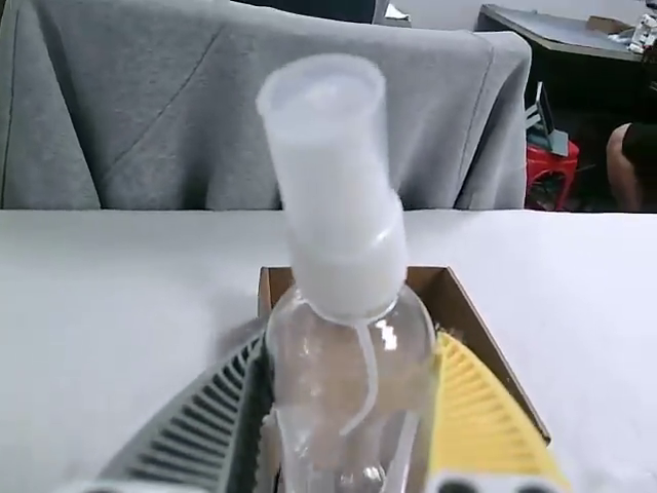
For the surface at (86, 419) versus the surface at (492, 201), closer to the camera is the surface at (86, 419).
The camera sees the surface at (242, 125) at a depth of 20 inches.
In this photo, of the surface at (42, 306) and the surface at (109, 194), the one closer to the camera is the surface at (42, 306).
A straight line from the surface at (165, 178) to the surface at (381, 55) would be 11 inches long.
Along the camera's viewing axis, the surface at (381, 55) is 19 inches out.
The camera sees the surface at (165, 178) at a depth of 21 inches.
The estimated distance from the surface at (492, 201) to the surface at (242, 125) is 13 inches.
